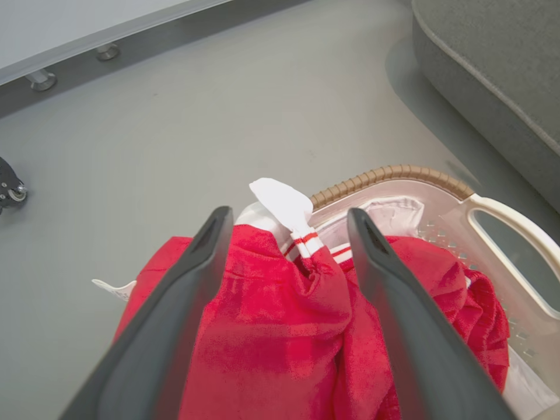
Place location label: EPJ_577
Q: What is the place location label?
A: It is EPJ_577
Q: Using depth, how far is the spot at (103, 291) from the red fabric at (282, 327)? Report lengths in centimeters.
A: 25.5 centimeters.
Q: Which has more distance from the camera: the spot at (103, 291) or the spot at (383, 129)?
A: The spot at (383, 129).
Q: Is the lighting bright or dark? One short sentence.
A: The scene is brightly and fairly evenly lit.
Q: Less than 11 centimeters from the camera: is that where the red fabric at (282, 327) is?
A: No.
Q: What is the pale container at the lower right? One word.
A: Basket
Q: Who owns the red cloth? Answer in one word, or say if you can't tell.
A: Unknown
